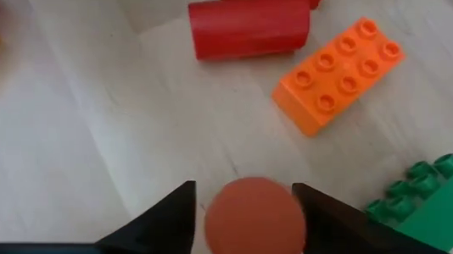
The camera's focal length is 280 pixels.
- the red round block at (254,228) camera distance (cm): 8
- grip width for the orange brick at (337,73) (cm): 3
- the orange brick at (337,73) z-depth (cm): 14
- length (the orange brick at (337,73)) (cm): 7
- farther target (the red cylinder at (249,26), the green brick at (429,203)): red cylinder
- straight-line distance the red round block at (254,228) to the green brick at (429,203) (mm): 82
